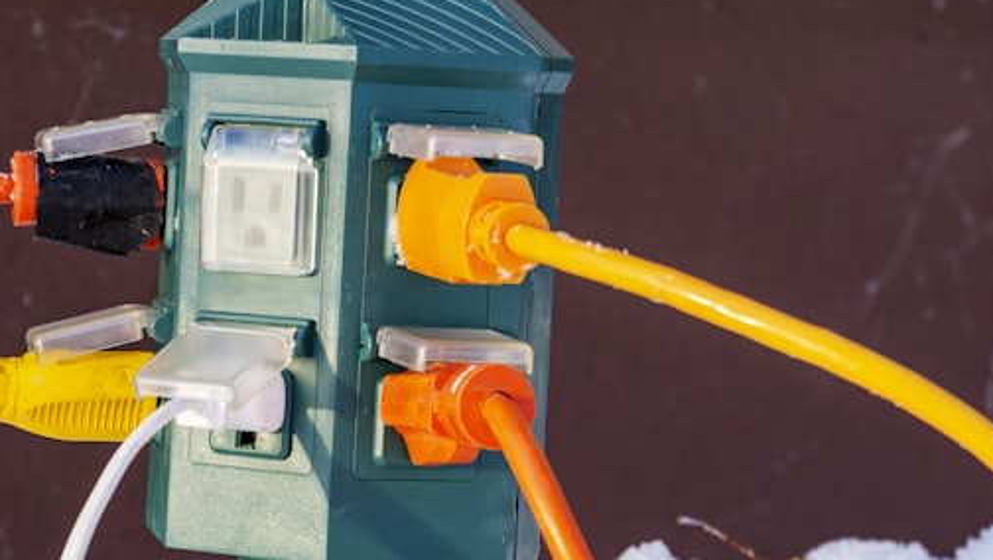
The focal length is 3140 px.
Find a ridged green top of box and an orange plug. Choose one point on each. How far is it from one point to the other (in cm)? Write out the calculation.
Ridged green top of box: pixel (371, 16), depth ≈ 88.9 cm
Orange plug: pixel (450, 409), depth ≈ 86.8 cm
Difference in the image plane ≈ 11.2 cm
Depth difference = 88.9 − 86.8 = 2.1 cm
Distance = √(difference in the image plane² + depth difference²) = √(11.2² + 2.1²) = 11.4 cm
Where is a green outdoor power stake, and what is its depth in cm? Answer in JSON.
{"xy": [337, 320], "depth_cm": 88.3}
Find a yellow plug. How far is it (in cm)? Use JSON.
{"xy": [48, 393], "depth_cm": 92.7}
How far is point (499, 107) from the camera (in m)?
0.899
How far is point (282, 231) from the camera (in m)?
0.882
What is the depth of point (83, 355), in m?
0.933
